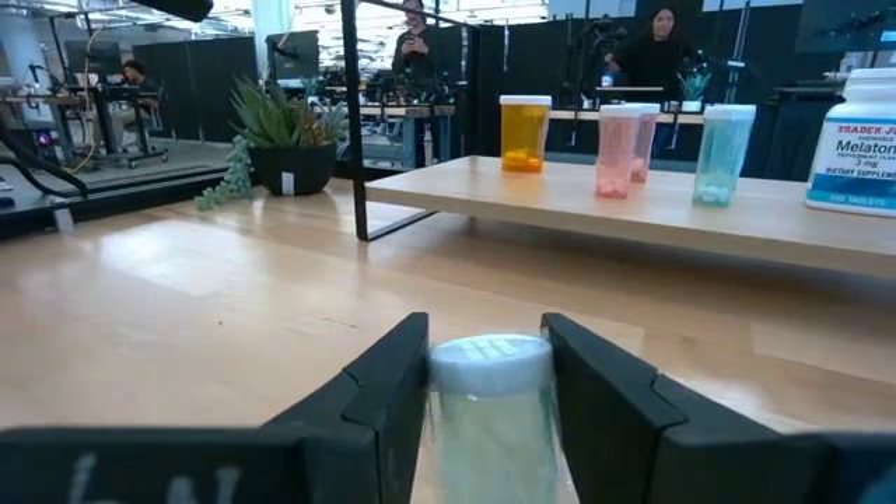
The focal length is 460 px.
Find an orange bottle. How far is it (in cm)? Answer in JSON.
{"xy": [525, 133], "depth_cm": 41.4}
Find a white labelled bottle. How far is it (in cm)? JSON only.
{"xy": [865, 143], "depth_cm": 27.0}
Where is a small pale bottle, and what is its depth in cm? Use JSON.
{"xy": [487, 412], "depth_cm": 8.7}
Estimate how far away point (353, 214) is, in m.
0.438
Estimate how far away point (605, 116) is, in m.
0.315
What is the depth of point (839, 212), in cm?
29.2
